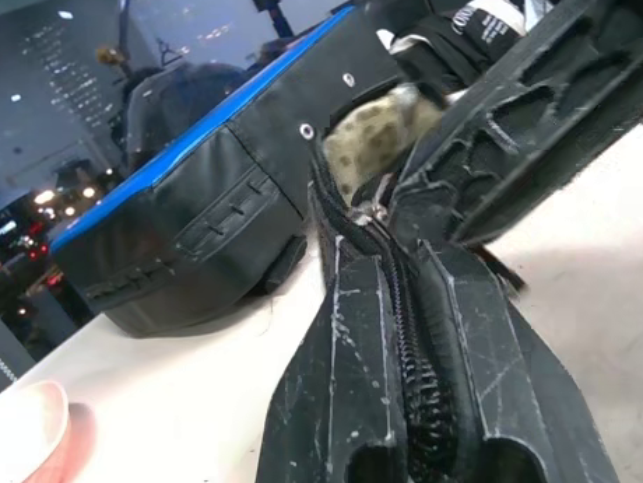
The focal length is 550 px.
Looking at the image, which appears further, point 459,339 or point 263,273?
point 263,273

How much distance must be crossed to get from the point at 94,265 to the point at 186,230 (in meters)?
0.11

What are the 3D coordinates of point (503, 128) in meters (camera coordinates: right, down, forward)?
(0.035, -0.022, 0.104)

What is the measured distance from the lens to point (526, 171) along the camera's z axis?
0.332 ft

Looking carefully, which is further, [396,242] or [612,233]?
[612,233]

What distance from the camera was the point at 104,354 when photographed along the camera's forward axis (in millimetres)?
468

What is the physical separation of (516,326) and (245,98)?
38.1 cm

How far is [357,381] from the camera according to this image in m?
0.06

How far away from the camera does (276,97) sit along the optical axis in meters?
0.43

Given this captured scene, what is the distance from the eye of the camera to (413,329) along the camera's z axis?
0.242 ft

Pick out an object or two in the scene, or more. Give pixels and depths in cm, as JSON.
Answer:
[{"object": "grid pouch", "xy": [387, 149], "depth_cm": 15.9}]

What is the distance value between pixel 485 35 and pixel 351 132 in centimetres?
69.5

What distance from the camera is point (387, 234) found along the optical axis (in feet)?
0.34

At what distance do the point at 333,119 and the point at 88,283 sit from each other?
354mm

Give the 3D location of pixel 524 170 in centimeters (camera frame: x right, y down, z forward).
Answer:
(3.8, -1.3, 10.1)

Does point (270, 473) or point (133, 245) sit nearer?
point (270, 473)

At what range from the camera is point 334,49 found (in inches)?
19.67

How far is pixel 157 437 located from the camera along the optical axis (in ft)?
1.03
